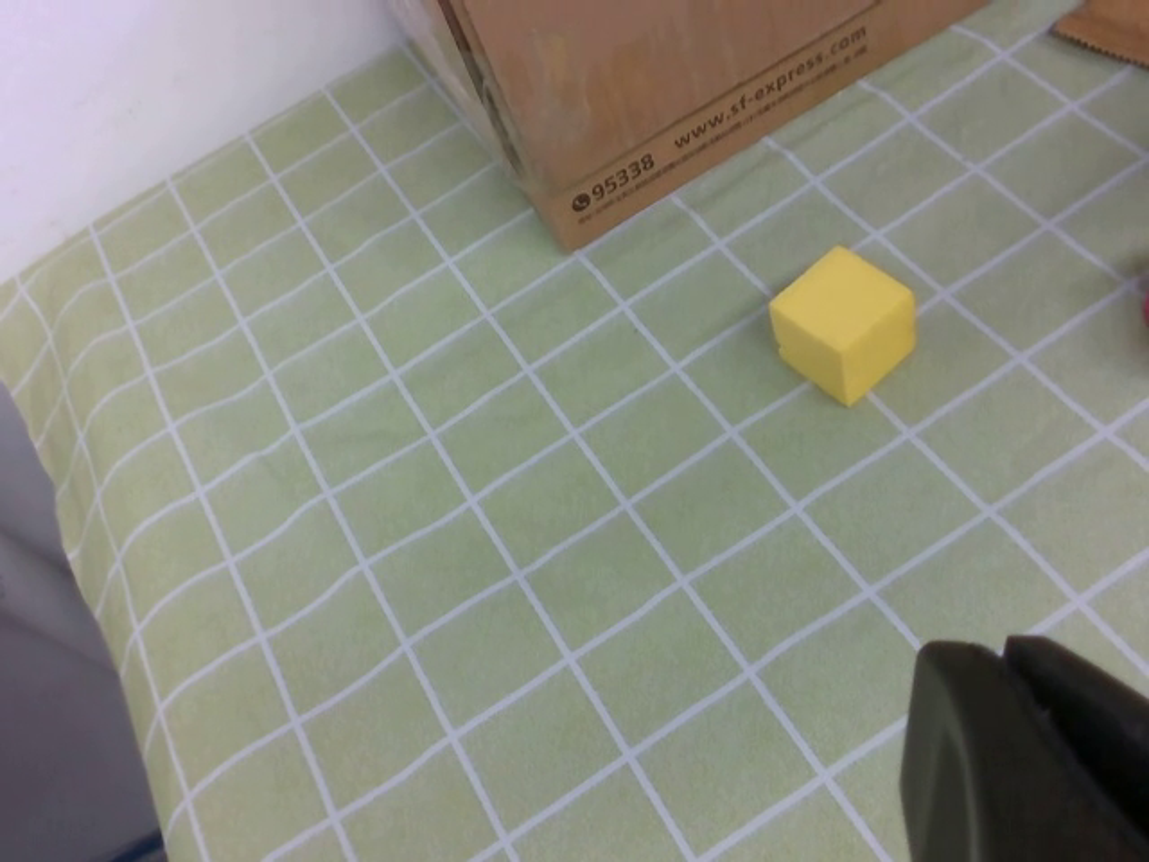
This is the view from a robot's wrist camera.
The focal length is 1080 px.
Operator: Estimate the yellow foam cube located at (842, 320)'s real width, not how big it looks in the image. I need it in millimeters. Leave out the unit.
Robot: 48
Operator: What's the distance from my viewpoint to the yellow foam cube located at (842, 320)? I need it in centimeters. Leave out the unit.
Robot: 38.1
